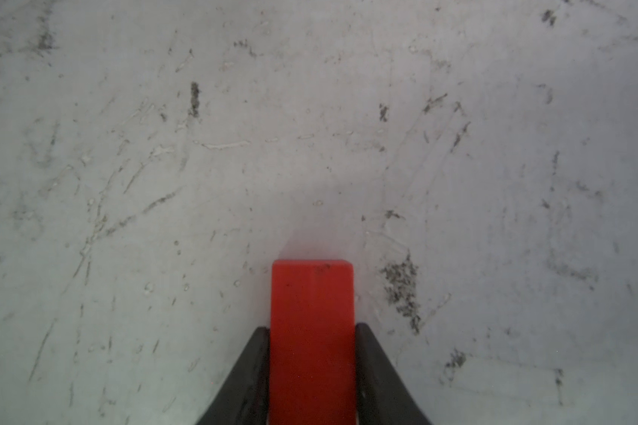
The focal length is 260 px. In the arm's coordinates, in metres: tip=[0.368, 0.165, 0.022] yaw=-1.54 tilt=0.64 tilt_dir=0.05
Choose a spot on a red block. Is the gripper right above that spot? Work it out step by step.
Red block: at (312, 378)
Spot straight below the gripper: (306, 338)
Gap right in the image ≈ 0.002 m
Gap up in the image ≈ -0.008 m
Image right, in the arm's axes = (cos(yaw), sin(yaw)) = (cos(-1.54), sin(-1.54)) = (0.031, -1.000)
Image up, in the arm's axes = (-sin(yaw), cos(yaw)) = (1.000, 0.031)
Move = gap right * image right + gap up * image up = 0.002 * (0.031, -1.000) + (-0.008) * (1.000, 0.031) = (-0.008, -0.002) m
Goal = tip + move = (0.368, 0.165) + (-0.008, -0.002) = (0.360, 0.163) m
Length of the move = sqrt((-0.008)^2 + (-0.002)^2) = 0.008 m
Lined up (within 0.02 m)? 0.008 < 0.02, so yes
